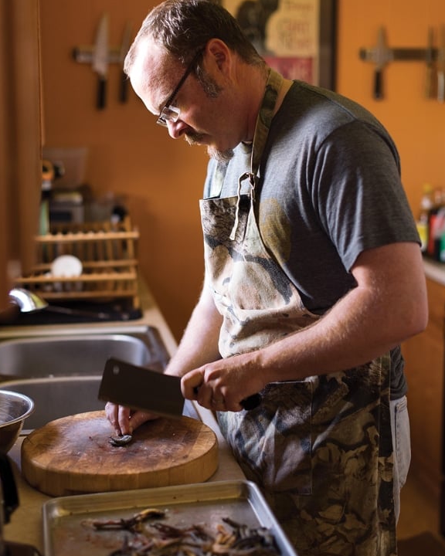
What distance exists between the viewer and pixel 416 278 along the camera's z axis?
1.11 m

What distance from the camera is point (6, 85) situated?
0.58 meters

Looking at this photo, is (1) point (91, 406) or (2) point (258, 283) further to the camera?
(1) point (91, 406)

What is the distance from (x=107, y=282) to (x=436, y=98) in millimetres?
1649

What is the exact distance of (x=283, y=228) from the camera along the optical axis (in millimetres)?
1247

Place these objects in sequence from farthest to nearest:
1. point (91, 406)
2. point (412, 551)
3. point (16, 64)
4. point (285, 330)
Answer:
1. point (412, 551)
2. point (91, 406)
3. point (285, 330)
4. point (16, 64)

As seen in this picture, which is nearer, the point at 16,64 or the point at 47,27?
the point at 16,64

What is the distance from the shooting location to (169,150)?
305 centimetres

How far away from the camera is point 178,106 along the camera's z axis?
1327 mm

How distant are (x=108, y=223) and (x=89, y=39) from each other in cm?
78

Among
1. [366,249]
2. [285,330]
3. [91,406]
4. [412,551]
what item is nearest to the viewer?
[366,249]

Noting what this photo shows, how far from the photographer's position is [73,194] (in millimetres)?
2738

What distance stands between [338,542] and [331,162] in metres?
0.63

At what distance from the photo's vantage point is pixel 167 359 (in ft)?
6.29

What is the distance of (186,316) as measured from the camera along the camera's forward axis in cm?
318

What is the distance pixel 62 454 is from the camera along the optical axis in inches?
46.3

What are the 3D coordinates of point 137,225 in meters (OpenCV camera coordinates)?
(-0.34, -0.21, 3.09)

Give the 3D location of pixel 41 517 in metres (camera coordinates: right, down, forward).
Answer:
(-0.25, 0.33, 1.06)

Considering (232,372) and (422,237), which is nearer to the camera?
(232,372)

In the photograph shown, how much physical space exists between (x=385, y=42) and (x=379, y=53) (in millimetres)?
52

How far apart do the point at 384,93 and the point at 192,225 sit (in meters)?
0.97

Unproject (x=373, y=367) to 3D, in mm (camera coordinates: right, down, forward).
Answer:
(256, 151, 1286)

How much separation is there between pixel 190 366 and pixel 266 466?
0.30 m
